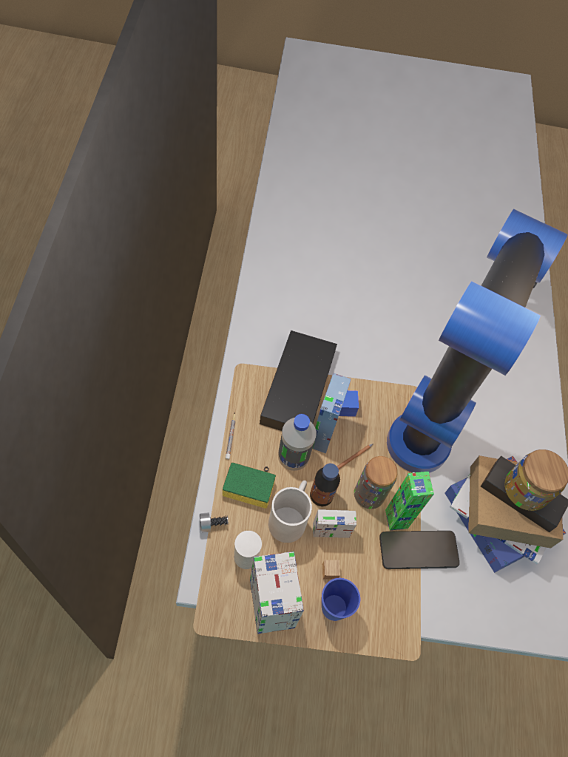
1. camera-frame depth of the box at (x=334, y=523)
1.32 m
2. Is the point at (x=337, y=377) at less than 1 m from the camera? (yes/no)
No
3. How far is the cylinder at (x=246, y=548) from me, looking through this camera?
1.27 m
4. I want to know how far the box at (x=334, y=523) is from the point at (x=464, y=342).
0.47 m
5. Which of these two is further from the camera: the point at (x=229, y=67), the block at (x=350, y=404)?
The point at (x=229, y=67)
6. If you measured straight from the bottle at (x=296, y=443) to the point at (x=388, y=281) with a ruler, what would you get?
0.58 m
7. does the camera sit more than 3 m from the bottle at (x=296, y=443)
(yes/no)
No
